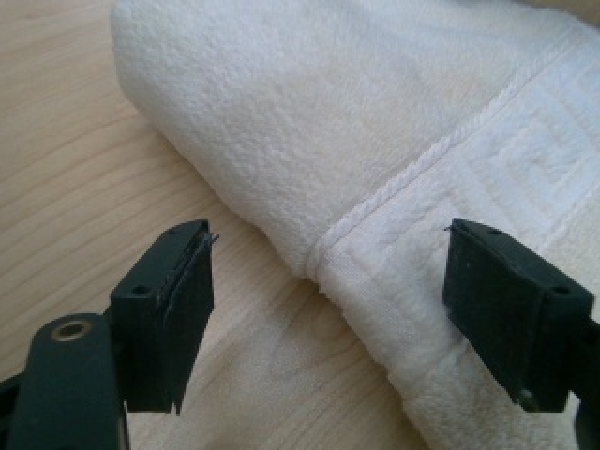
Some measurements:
Operator: From the camera, how far is pixel column 366, row 70? Tell me briefly.
Robot: Looks like 128 mm.
Operator: Taking pixel column 104, row 345 as the closer one, how much farther is pixel column 486, row 25? Answer in a sentence.
Robot: I'd say 100 mm.
Operator: For this image, determine the depth of pixel column 471, row 60. Answer in a sentence.
Robot: I'd say 142 mm.
Operator: Estimate the camera's range to pixel column 548, row 233. Answer in a sentence.
Robot: That's 111 mm.
Operator: What is the distance between pixel column 210, row 306 and pixel column 486, row 25, measured point to point? Tell me briefly.
Robot: Looks like 150 mm.
Operator: Of pixel column 220, row 158 and pixel column 210, row 306, which one is farther from the camera? Answer in a sentence.
Robot: Pixel column 220, row 158 lies farther out.
Operator: Taking depth into account, what's the distance between pixel column 220, row 158 and pixel column 548, row 233? Answer in a sentence.
Robot: I'd say 97 mm.
Operator: Estimate how far pixel column 471, row 60 lies from pixel column 366, row 70 in the physical scene. Tell me briefly.
Robot: 41 mm
